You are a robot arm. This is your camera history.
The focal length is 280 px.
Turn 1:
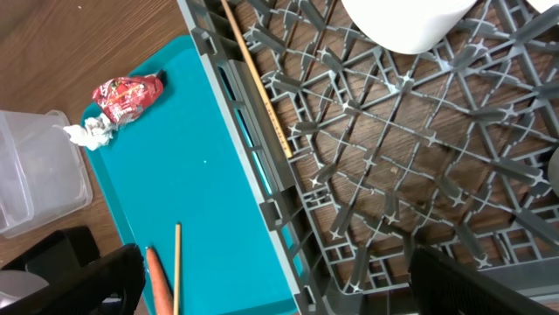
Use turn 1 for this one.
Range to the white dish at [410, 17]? 0.216 m
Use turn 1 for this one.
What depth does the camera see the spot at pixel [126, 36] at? 0.452 m
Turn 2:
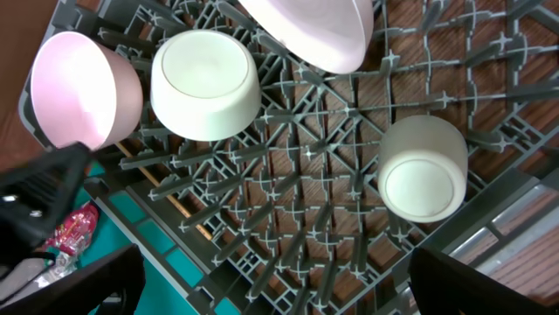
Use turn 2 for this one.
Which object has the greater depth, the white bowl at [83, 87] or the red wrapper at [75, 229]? the red wrapper
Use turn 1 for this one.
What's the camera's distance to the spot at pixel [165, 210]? 0.458 m
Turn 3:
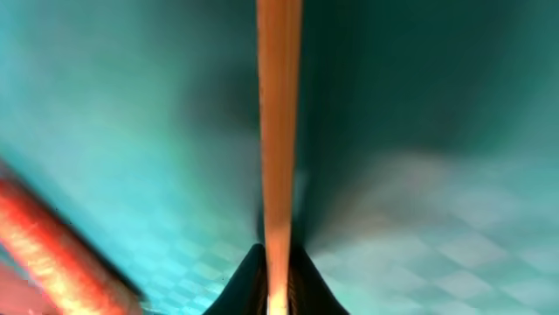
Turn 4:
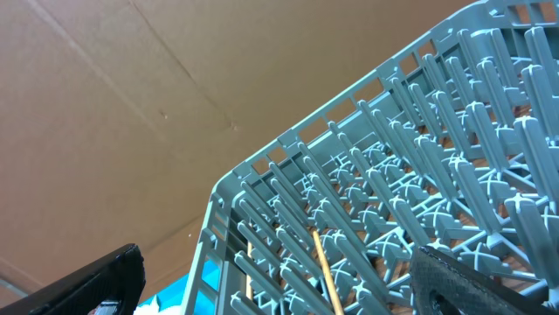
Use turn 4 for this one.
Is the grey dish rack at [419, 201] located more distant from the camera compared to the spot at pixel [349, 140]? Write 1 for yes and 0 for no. 0
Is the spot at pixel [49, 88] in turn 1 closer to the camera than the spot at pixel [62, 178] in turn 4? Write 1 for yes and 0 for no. 1
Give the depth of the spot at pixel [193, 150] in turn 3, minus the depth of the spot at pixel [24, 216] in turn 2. -0.146 m
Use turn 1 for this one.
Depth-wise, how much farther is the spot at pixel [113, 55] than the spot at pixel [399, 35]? 0.243 m
